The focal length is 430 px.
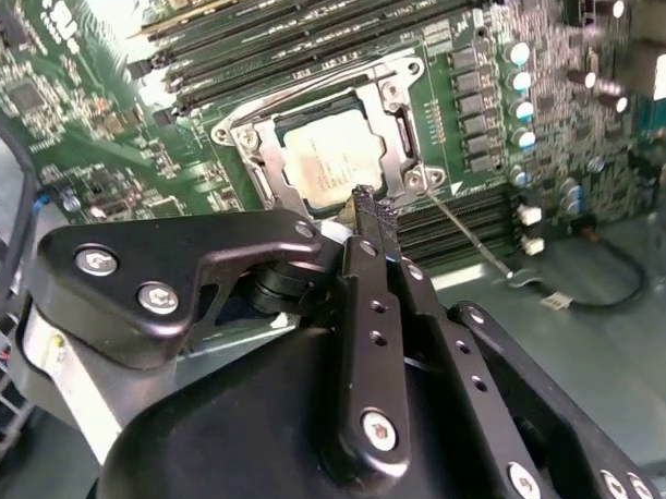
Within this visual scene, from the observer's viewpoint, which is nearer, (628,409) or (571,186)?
(628,409)

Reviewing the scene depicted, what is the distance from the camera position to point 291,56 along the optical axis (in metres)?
0.186

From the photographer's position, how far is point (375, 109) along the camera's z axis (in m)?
0.196

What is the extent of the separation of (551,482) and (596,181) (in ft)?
0.639

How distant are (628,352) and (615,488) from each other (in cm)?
13.4

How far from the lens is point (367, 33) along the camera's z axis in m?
0.183

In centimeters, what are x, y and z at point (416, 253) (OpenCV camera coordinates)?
(4.8, 0.2, 24.6)

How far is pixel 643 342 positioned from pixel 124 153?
25.2 cm

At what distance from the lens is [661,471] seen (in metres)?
0.148

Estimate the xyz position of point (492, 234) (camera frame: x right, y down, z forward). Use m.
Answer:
(0.089, -0.008, 0.241)

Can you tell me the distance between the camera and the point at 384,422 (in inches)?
2.53

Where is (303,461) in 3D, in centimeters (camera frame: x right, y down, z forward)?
(-0.4, 3.0, 6.1)

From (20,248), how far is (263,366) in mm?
167

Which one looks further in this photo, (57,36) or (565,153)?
(565,153)

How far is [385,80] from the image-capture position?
7.54 inches

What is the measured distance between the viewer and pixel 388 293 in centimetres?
10.1

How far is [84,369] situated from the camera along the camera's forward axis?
67 mm

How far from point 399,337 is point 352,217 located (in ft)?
0.223

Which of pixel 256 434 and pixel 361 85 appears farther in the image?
pixel 361 85

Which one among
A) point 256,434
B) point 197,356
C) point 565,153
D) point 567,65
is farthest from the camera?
point 197,356

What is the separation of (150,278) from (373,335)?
0.042m

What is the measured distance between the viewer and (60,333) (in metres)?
0.070

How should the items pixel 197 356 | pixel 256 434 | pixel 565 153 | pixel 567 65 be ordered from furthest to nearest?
pixel 197 356 → pixel 565 153 → pixel 567 65 → pixel 256 434
